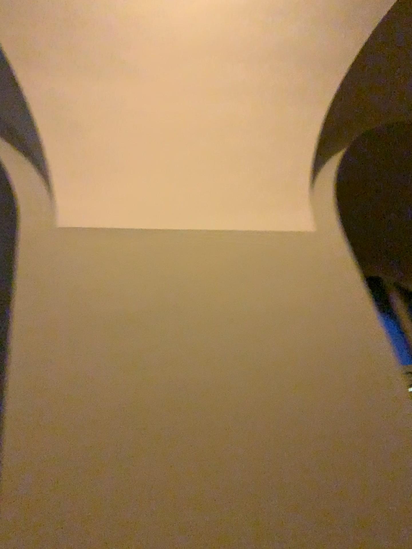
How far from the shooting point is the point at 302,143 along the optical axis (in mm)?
2588

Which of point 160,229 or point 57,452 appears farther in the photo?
point 160,229

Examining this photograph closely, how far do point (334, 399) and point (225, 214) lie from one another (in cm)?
101

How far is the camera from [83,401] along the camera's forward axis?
62.8 inches

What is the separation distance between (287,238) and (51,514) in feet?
5.15

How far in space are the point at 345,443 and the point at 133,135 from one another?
5.61ft

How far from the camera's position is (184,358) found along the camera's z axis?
1.79m

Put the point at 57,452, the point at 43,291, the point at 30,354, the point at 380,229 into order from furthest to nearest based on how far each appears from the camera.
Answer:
1. the point at 380,229
2. the point at 43,291
3. the point at 30,354
4. the point at 57,452

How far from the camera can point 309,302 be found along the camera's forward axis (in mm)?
2102

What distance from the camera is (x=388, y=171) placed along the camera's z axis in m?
3.62

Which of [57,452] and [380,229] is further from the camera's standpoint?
[380,229]

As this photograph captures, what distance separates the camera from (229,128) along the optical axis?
2.46 m

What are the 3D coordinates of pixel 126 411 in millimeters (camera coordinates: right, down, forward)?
(-276, 503, 1608)

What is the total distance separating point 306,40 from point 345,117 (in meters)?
0.66

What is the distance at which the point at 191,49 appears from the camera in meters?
2.38

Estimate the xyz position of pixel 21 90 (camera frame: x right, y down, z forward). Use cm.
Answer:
(-87, -85, 217)

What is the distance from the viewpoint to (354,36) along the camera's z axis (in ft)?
8.59

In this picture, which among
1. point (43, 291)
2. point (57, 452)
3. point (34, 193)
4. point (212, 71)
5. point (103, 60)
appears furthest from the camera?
point (212, 71)

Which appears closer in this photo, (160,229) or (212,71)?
(160,229)

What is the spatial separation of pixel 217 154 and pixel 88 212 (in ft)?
2.50

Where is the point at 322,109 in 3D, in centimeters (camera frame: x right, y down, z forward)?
(67, -92, 263)

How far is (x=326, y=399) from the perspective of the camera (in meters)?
1.83

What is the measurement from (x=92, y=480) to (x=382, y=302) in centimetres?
348
